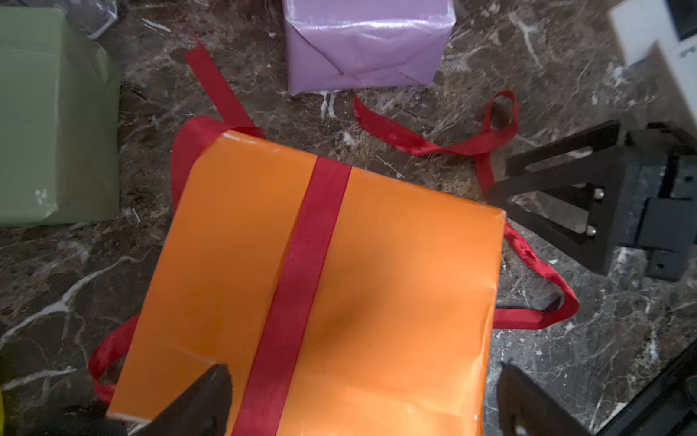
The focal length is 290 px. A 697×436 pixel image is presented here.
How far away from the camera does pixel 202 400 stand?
0.08 meters

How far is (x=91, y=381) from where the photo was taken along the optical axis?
234 mm

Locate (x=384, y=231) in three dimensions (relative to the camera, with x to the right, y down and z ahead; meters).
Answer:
(0.020, 0.007, 0.156)

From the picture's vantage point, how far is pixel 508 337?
26.6 centimetres

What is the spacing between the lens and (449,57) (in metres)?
0.30

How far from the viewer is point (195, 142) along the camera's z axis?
155mm

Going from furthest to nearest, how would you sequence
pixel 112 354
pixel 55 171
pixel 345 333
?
pixel 112 354
pixel 55 171
pixel 345 333

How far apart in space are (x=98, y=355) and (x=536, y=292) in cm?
37.5

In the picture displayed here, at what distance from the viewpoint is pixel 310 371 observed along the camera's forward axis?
14.3cm

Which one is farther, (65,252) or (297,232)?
(65,252)

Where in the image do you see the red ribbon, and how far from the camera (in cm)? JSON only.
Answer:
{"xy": [308, 271], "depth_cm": 14.9}

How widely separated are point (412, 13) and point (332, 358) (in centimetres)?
22.6

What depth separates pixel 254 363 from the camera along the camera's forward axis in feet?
0.46

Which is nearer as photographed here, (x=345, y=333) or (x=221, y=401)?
(x=221, y=401)

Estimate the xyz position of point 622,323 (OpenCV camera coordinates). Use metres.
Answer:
(0.275, 0.098, 0.277)

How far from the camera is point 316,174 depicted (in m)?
0.16

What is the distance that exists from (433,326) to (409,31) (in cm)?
19.6

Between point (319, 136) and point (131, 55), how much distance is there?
0.591ft
